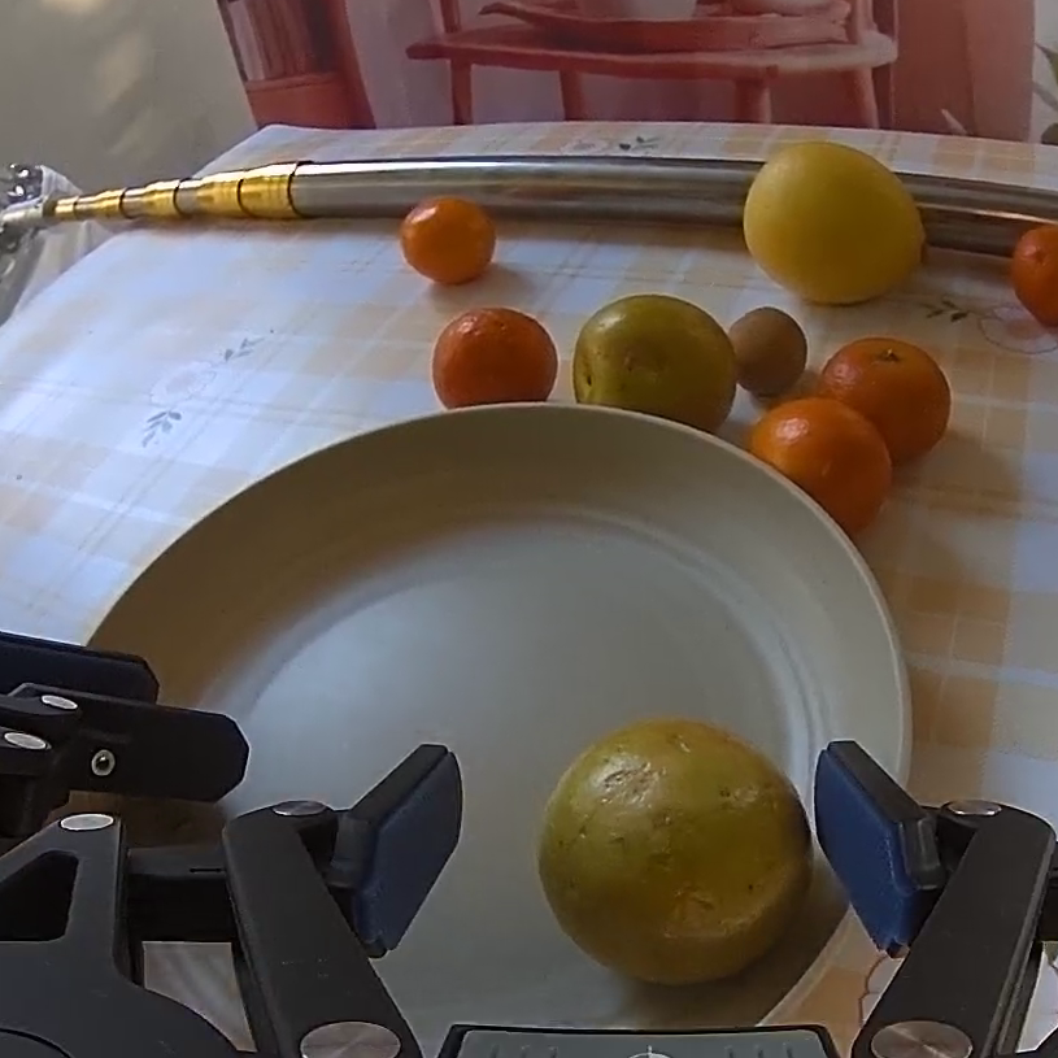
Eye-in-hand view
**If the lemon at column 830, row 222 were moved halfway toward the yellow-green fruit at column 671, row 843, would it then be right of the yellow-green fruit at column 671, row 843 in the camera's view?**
Yes

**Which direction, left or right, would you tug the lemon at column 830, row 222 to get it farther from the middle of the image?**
Right

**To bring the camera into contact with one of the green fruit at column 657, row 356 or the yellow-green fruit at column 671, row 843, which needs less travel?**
The yellow-green fruit

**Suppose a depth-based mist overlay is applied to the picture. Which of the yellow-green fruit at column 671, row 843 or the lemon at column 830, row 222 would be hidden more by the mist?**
The lemon

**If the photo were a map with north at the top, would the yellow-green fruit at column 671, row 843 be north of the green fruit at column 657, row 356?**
No

